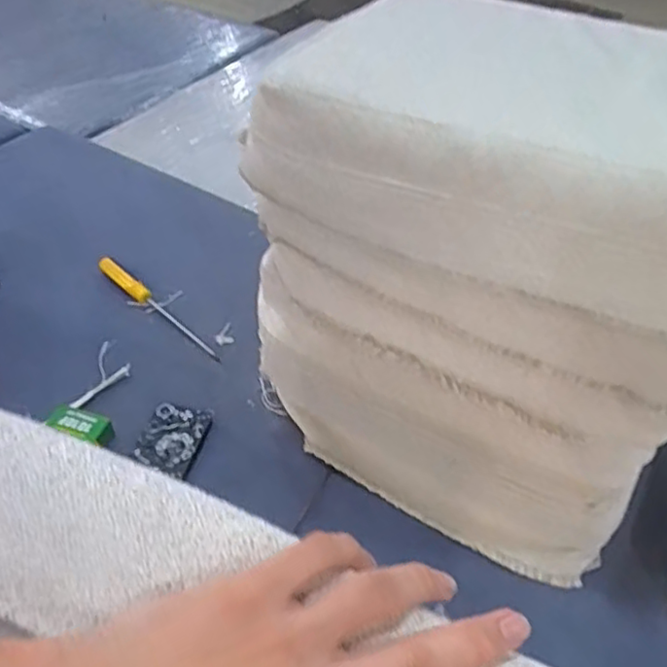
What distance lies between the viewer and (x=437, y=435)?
28.89 inches

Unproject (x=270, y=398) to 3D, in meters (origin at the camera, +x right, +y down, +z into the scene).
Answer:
(-0.089, 0.092, 0.929)

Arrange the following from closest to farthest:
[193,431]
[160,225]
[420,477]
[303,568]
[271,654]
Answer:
[271,654]
[303,568]
[420,477]
[193,431]
[160,225]

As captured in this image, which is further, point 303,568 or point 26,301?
point 26,301

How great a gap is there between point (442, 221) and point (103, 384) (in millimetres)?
596

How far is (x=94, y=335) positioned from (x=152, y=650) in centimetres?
83.8

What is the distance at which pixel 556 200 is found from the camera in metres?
0.475

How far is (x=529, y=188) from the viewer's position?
47.6 centimetres

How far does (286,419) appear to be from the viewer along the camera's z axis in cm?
90.2

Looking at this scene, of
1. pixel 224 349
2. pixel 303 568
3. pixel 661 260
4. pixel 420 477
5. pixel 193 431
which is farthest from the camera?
pixel 224 349

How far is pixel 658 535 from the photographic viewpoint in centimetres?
79.9

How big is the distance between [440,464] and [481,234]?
0.340 m

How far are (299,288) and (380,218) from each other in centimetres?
21.5

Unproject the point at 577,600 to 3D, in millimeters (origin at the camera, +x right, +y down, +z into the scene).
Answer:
(275, 302, 741)

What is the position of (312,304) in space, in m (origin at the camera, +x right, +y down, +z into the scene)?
(-0.023, -0.032, 0.725)

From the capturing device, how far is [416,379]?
70.3 cm

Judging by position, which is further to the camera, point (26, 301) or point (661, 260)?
point (26, 301)

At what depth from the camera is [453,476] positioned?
760 mm

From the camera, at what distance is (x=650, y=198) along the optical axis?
45.6 centimetres

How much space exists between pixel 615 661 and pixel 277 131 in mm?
644

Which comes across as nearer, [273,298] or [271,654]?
[271,654]

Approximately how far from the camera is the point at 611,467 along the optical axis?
2.147ft

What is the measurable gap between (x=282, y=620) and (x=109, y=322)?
85.1 centimetres
